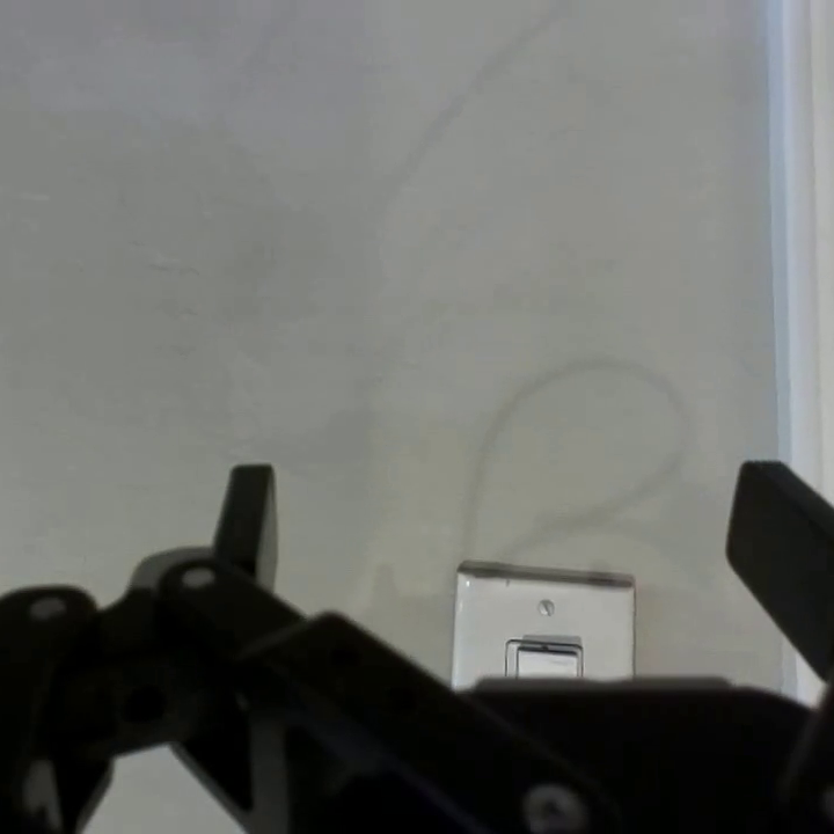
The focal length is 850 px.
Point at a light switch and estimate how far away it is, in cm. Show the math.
Pixel: (491, 621)
Edge pixels: (453, 624), (634, 627)
Apparent size = sqrt((634 - 453)^2 + (627 - 624)^2) = 181 px
True size ≈ 8.1 cm
Depth = focal length * true size / apparent size = 850 * 8.1 / 181 = 38.0 cm
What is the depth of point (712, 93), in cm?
44.1
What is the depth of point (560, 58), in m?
0.44
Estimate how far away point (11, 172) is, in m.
0.43
